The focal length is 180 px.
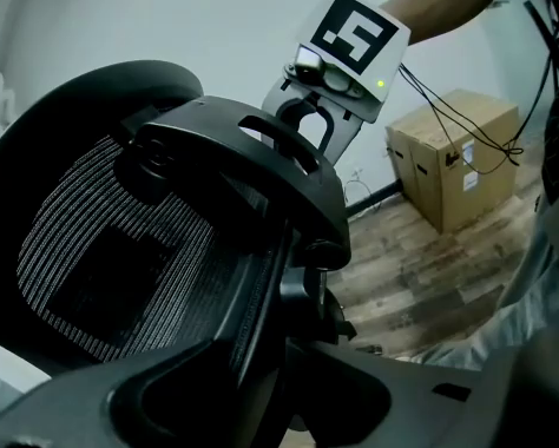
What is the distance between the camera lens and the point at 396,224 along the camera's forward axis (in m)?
1.209

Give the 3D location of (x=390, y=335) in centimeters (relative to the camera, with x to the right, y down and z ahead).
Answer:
(60.0, 54.2, 75.5)

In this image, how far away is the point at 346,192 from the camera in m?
1.405

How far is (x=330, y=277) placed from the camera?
122.0 centimetres

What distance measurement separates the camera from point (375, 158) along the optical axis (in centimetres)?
126.2

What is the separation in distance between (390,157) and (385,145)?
0.103m

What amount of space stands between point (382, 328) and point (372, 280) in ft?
1.009

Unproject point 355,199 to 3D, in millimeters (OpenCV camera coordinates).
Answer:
(615, -204, 1438)

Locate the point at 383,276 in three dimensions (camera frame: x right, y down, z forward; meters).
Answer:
(0.649, 0.299, 1.012)

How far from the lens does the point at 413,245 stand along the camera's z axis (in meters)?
1.027

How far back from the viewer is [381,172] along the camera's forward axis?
4.318 ft

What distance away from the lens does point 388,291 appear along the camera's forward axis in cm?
92.9

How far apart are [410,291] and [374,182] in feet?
2.775

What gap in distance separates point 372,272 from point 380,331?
0.374 metres

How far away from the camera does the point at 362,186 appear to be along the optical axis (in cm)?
138.0

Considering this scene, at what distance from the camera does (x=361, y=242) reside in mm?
1286
